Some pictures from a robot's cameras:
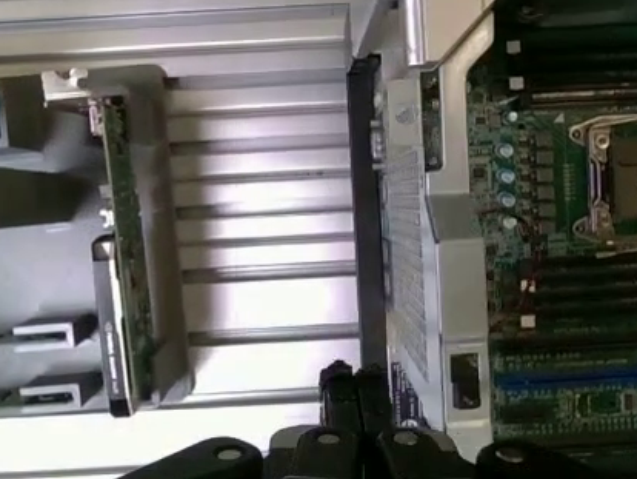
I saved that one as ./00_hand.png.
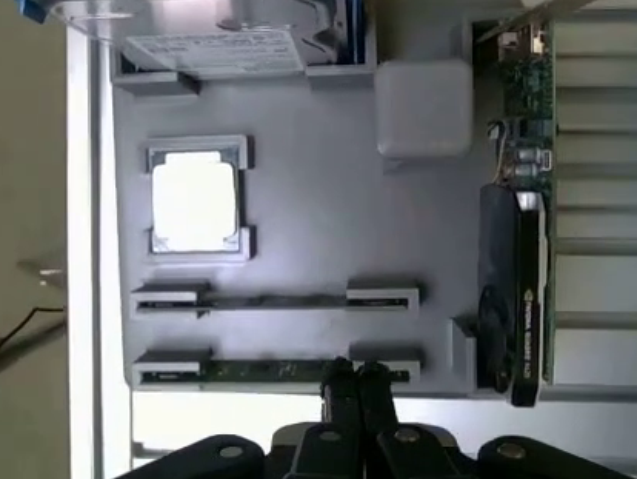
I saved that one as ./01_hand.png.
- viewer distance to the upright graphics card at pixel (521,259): 24 centimetres
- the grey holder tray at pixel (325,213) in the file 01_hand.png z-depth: 32 centimetres
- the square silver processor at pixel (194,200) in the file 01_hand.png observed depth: 31 centimetres
